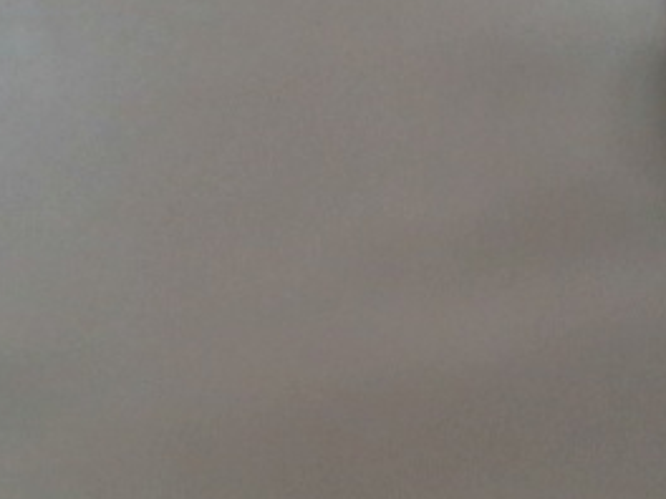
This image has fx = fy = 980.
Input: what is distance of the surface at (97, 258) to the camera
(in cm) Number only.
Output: 48.9
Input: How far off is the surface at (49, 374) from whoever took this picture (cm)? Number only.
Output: 49.9
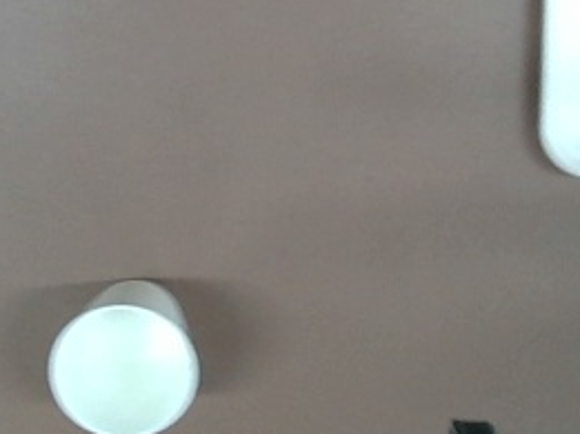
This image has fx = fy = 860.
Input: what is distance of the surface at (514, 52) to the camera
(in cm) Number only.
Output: 53.8
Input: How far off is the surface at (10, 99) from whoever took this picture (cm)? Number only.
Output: 51.7
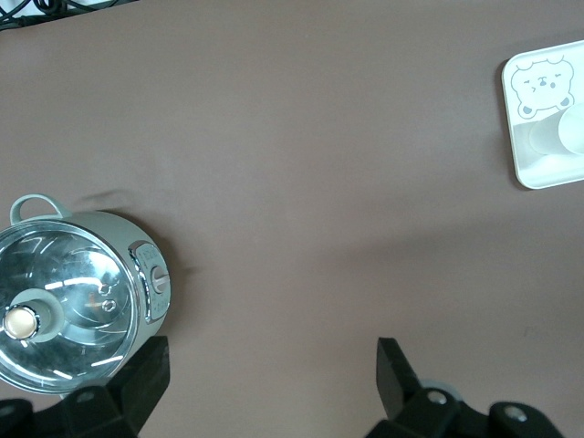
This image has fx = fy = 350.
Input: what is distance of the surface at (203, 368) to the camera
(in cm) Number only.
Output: 62.1
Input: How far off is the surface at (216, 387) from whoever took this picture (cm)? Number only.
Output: 62.3
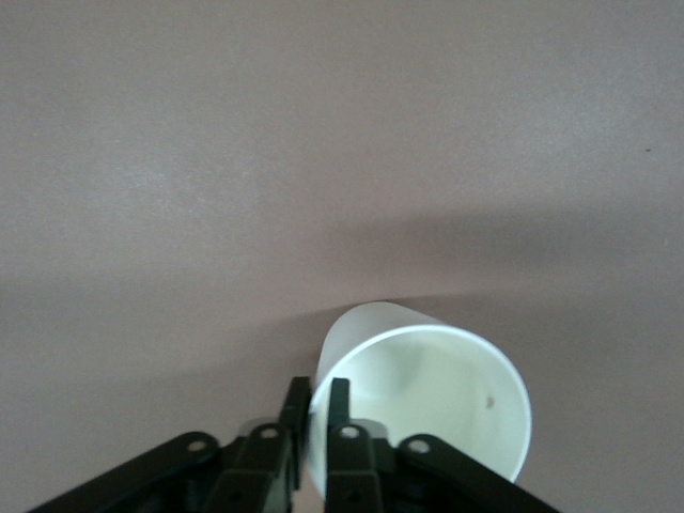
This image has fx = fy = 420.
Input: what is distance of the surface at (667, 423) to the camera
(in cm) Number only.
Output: 22.9
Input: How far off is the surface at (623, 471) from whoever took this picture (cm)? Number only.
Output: 23.2
